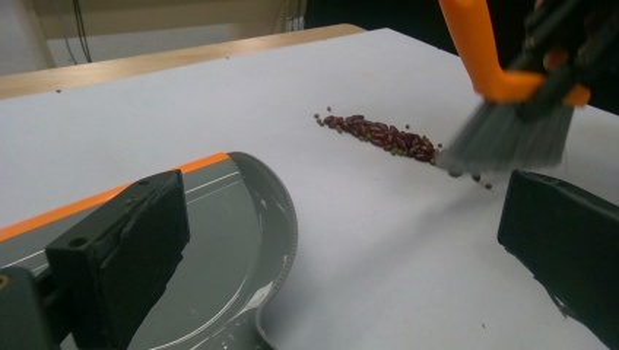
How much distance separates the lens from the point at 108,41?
1.307m

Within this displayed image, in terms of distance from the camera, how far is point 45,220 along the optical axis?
197 mm

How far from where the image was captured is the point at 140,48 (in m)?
1.399

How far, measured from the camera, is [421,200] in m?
0.271

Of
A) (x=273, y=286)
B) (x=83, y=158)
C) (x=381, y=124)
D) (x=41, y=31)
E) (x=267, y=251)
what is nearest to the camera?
(x=273, y=286)

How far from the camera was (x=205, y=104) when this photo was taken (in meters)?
0.340

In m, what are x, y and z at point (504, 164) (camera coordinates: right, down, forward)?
(0.151, -0.009, 0.244)

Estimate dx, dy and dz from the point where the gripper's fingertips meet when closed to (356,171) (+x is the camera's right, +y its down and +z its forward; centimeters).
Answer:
(3.3, -0.5, 17.7)

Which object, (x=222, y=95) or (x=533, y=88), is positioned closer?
(x=533, y=88)

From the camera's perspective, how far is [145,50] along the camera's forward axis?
1414mm

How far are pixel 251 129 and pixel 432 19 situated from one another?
2.994ft

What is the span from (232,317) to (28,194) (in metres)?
0.172

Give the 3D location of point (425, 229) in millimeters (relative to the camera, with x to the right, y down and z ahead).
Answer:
(90, 42, 245)

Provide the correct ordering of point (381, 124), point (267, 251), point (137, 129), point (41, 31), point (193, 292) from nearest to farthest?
point (193, 292) < point (267, 251) < point (137, 129) < point (381, 124) < point (41, 31)

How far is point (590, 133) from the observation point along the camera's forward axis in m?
0.418

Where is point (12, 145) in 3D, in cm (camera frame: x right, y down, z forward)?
(-23.8, -2.4, 25.2)

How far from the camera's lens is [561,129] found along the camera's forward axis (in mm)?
253

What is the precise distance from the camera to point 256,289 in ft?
0.586

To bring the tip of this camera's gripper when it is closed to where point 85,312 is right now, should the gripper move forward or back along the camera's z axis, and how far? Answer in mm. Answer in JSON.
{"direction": "back", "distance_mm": 54}

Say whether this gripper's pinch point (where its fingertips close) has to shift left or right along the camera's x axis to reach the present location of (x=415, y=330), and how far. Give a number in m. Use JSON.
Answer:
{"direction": "right", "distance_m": 0.052}

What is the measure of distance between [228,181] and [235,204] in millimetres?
24

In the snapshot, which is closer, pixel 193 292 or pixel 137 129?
pixel 193 292

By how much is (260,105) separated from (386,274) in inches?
9.00

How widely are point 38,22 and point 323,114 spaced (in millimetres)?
1380

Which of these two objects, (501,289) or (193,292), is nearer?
(193,292)

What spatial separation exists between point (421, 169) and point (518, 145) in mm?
84

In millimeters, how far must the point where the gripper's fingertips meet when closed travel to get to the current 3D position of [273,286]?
76
